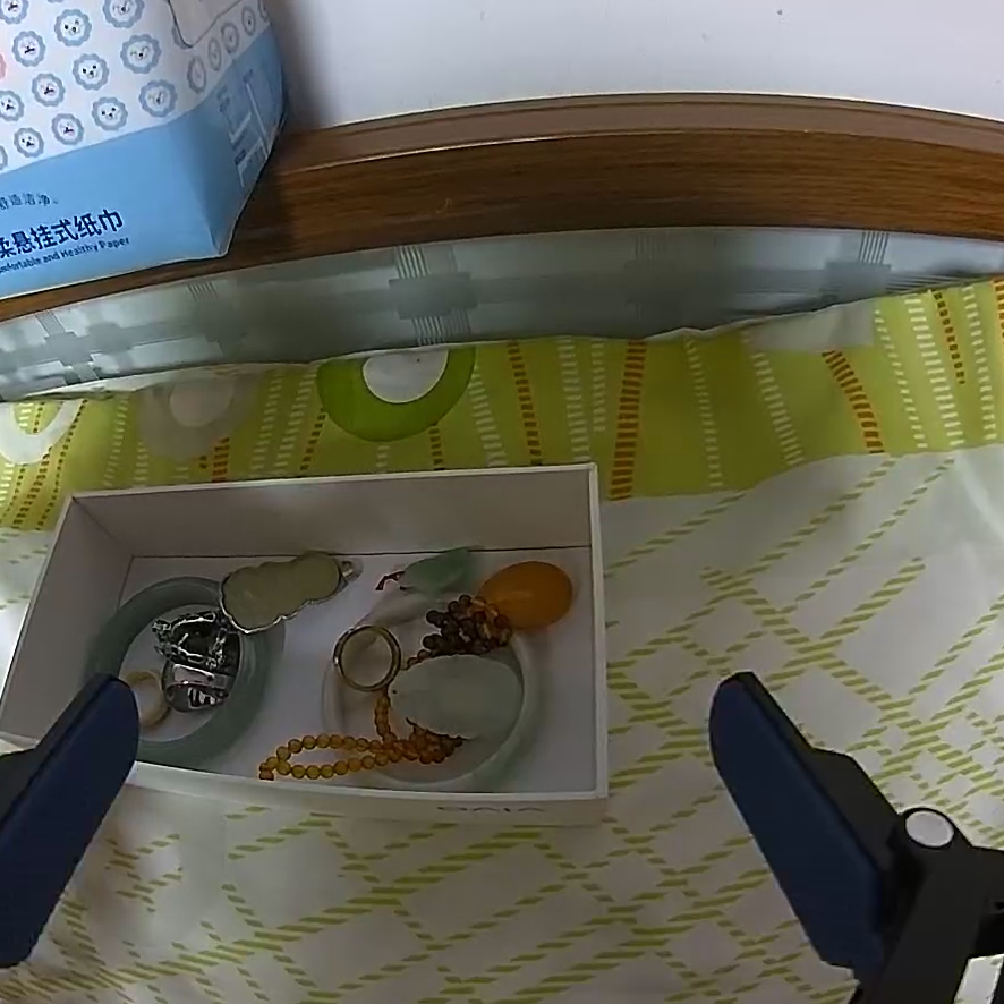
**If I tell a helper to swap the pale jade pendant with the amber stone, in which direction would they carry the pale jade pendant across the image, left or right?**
right

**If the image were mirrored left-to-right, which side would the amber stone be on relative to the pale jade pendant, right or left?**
left

